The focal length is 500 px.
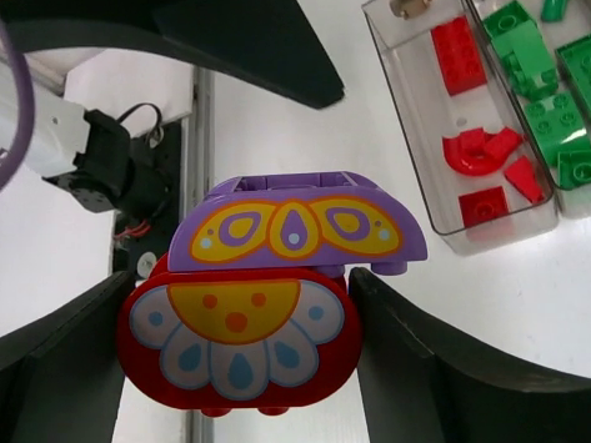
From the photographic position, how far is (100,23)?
158mm

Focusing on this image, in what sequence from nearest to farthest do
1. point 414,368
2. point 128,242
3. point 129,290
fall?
point 414,368 → point 129,290 → point 128,242

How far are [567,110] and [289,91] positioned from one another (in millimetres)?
278

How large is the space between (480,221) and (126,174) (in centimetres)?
36.0

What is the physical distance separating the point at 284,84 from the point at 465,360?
12.1 cm

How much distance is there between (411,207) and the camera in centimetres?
42.6

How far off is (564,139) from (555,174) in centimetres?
2.6

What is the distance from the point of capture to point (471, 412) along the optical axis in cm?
6.5

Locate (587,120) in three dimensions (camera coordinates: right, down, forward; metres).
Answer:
(0.214, -0.075, 0.376)

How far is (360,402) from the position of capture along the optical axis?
0.394 meters

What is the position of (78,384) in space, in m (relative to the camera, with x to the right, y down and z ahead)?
(-0.043, 0.033, 0.096)

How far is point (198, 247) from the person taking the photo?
11.7 cm

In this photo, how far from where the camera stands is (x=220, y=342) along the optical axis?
0.374ft

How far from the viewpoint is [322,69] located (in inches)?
7.09

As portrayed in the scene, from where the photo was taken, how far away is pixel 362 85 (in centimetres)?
49.3

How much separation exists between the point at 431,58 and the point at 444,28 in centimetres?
3.0

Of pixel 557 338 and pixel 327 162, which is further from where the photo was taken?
pixel 327 162

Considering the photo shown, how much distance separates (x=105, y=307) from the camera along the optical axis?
114mm

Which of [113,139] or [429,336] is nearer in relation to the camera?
[429,336]

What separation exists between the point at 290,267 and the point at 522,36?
0.354m

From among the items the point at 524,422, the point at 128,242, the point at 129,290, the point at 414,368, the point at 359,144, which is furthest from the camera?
the point at 128,242

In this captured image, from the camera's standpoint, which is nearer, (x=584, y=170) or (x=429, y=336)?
(x=429, y=336)

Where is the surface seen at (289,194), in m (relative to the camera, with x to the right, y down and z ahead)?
(-0.002, -0.007, 0.120)
